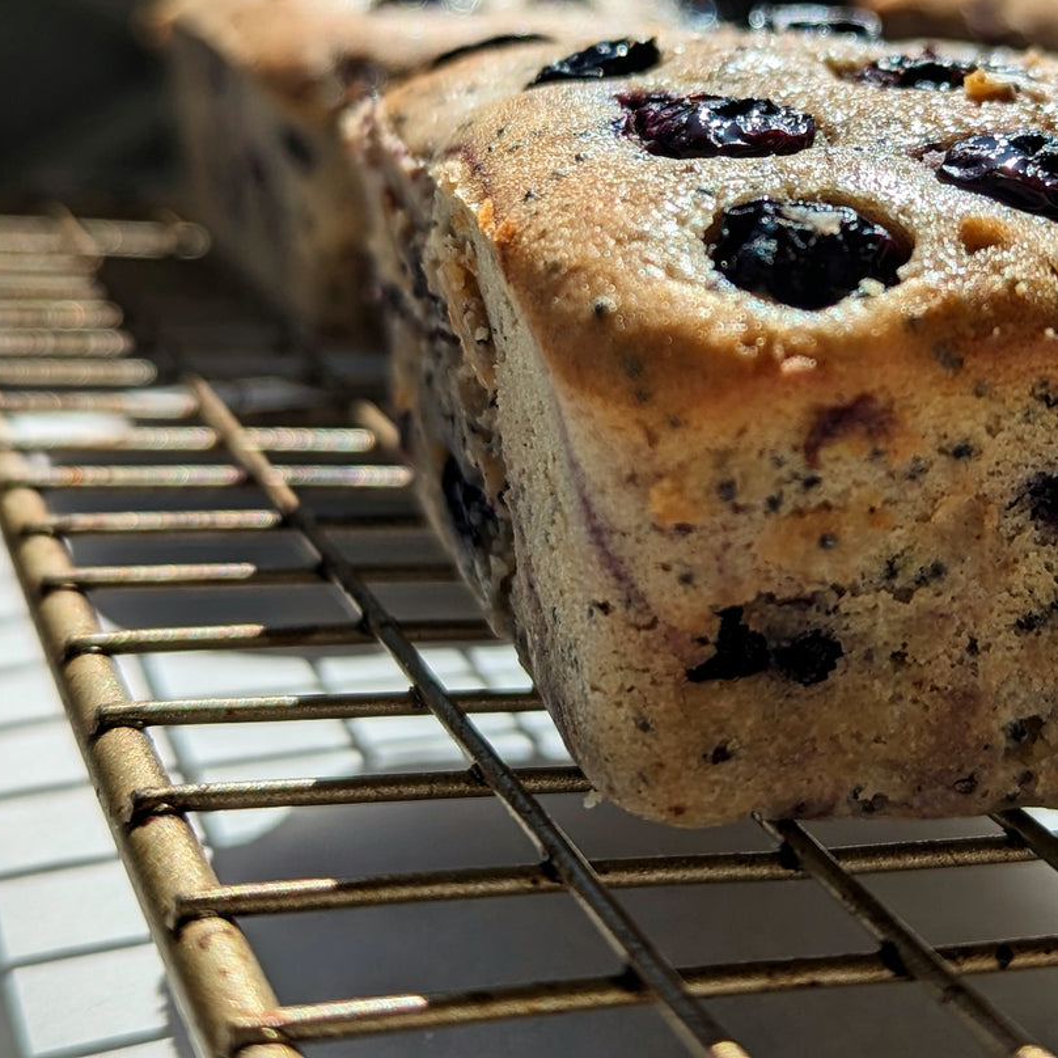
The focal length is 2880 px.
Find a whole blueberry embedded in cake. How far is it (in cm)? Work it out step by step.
Location: (805, 250)
Opposite edges: (710, 245), (909, 258)
Apparent size = sqrt((909 - 710)^2 + (258 - 245)^2) = 199 px
Physical size ≈ 1.3 cm
Distance = focal length * physical size / apparent size = 2880 * 1.3 / 199 = 18.8 cm
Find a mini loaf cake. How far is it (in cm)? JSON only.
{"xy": [931, 420], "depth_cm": 18.2}
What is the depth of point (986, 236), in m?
0.187
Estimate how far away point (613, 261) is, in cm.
18.3
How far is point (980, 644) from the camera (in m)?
0.191
